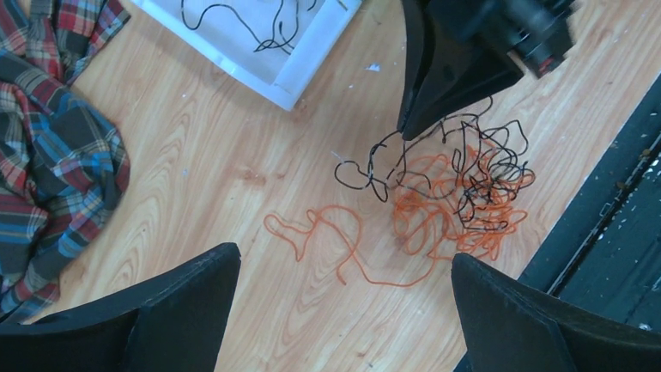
### I want to know how far the white plastic bin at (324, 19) is from the camera. In millimetres, please. Format: JSON
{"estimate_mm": 324}

### Straight-line distance, gripper fingertips to the plaid cloth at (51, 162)? In millimetres, please. Format: JSON
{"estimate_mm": 420}

### Lateral shift needed to align the end effector with the white plastic bin? In millimetres, please. Format: JSON Count left as positive.
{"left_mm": 22}

